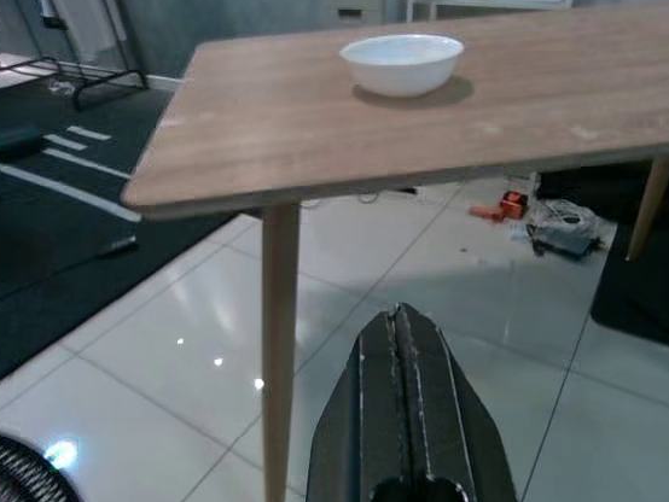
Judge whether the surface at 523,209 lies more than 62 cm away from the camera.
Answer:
Yes.
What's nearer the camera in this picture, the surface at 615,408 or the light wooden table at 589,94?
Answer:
The light wooden table at 589,94.
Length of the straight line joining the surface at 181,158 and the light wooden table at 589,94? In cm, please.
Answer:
42.4 cm.
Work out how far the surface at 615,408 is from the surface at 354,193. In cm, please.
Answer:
75.3 cm.
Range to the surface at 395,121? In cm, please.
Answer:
49.0 cm.
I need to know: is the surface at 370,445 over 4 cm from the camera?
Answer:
Yes.
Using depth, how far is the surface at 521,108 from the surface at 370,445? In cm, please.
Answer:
49.8 cm.
